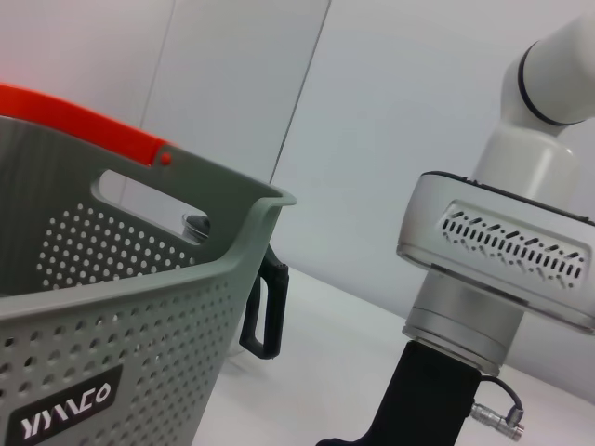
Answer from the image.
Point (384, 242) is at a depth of 90.0 cm.
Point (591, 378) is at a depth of 83.1 cm.
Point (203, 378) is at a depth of 34.7 cm.
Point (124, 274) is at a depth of 44.0 cm.
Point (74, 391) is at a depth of 23.0 cm.
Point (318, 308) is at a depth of 78.9 cm.
